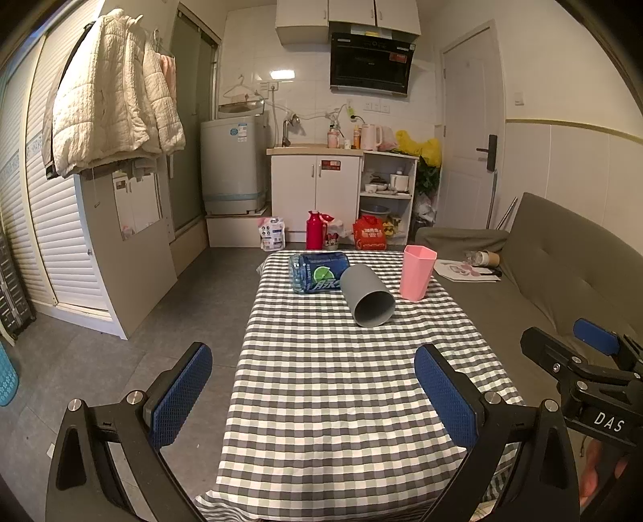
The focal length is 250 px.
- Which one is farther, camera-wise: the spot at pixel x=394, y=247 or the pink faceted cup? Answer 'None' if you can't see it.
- the spot at pixel x=394, y=247
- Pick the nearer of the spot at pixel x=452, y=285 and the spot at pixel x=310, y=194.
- the spot at pixel x=452, y=285
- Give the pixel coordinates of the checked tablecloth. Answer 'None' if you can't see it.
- x=342, y=382
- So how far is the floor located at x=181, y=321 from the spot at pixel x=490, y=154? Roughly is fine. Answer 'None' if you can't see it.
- 2103 mm
